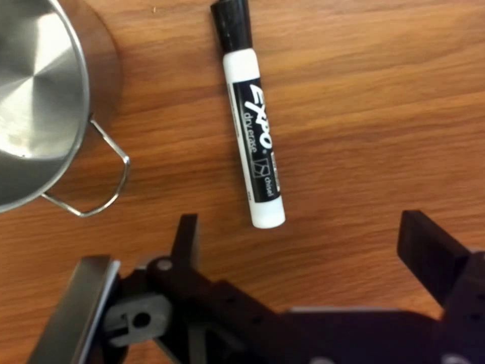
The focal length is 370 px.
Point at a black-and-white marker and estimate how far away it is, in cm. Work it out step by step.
Location: (254, 136)
Opposite edges: (233, 116), (265, 110)
Apparent size = √((265 - 233)² + (116 - 110)²) = 33 px
Physical size ≈ 1.7 cm
Distance from the camera = focal length · physical size / apparent size = 370 · 1.7 / 33 = 19.1 cm
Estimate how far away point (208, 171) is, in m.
0.213
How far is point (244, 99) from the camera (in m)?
0.190
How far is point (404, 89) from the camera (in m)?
0.208
